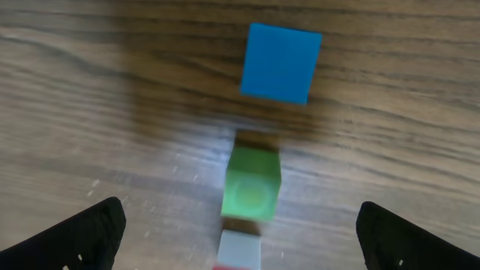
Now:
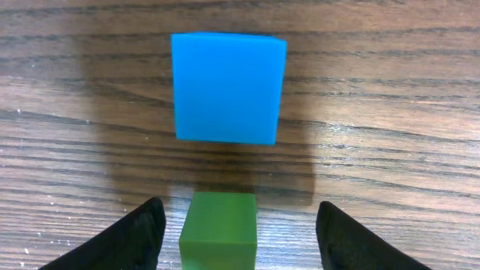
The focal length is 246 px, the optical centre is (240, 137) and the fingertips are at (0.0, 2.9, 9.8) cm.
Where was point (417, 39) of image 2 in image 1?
[412, 46]
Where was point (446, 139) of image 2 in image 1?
[430, 125]
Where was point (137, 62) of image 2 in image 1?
[207, 42]
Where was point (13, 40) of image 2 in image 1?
[126, 19]
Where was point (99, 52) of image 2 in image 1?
[184, 33]
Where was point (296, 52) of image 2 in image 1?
[324, 47]
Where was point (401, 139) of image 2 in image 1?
[396, 120]
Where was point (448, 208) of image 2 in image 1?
[428, 182]
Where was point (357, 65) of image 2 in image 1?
[367, 61]
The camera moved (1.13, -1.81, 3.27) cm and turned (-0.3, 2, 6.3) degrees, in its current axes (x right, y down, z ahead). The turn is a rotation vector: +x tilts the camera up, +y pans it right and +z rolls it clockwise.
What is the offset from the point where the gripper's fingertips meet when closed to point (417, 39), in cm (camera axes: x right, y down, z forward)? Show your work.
Match in image 1: (412, 46)
Lens distortion: small
Without the rotation = (412, 46) rotated by (0.3, -2, -6.3) degrees = (389, 29)
Shift in x = 389 - 417 = -28 px
Pixels from centre = 389 - 240 = 149 px
Depth = (focal length * move right - pixels from centre * move ahead) / shift = (246 * 1.13 - 149 * 3.27) / (-28) = (277.98 - 487.23) / (-28) = -209.25 / (-28) = 7.5 cm
Right of the camera = (x - centre x) * depth / focal length = (417 - 240) * 7.5 / 246 = 5.4 cm
Down from the camera = (y - centre y) * depth / focal length = (39 - 137) * 7.5 / 246 = -3.0 cm
Offset = (right, down, depth) - fingertips = (5.4, -3.0, 7.5) - (0.0, 2.9, 9.8) = (5.4, -5.9, -2.3) cm
Would closing now pinch that exact spot? no
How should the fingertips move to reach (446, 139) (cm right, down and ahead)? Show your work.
Match in image 1: (430, 125)
Lens distortion: small
Without the rotation = (430, 125) rotated by (0.3, -2, -6.3) degrees = (414, 104)
Shift in y = 104 - 139 = -35 px
Pixels from centre = 104 - 137 = -33 px
Depth = (focal length * move down - pixels from centre * move ahead) / shift = (246 * (-1.81) - (-33) * 3.27) / (-35) = (-445.26 - (-107.91)) / (-35) = -337.35 / (-35) = 9.6 cm
Right of the camera = (x - centre x) * depth / focal length = (446 - 240) * 9.6 / 246 = 8.0 cm
Down from the camera = (y - centre y) * depth / focal length = (139 - 137) * 9.6 / 246 = 0.1 cm
Offset = (right, down, depth) - fingertips = (8.0, 0.1, 9.6) - (0.0, 2.9, 9.8) = (8.0, -2.8, -0.2) cm
Would closing now pinch that exact spot? no
